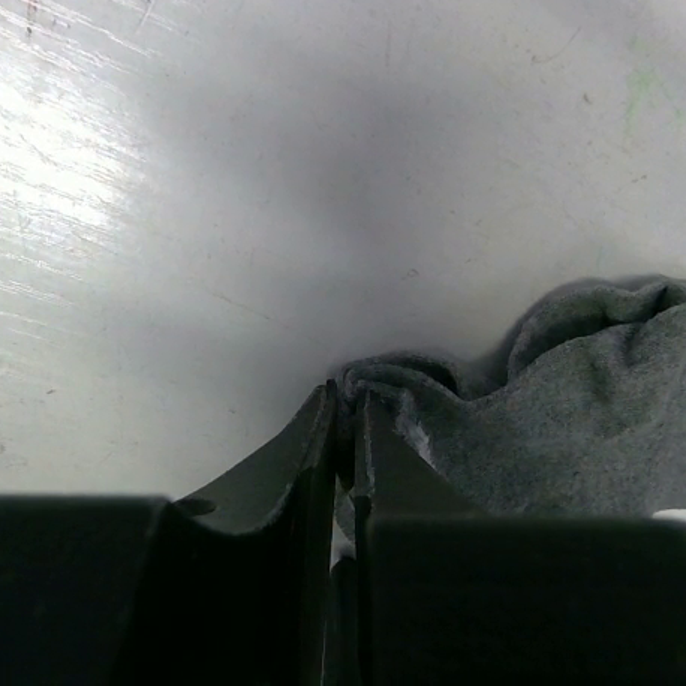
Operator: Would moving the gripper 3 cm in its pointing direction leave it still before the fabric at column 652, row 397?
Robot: No.
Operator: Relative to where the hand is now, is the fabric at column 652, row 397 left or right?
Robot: Right.
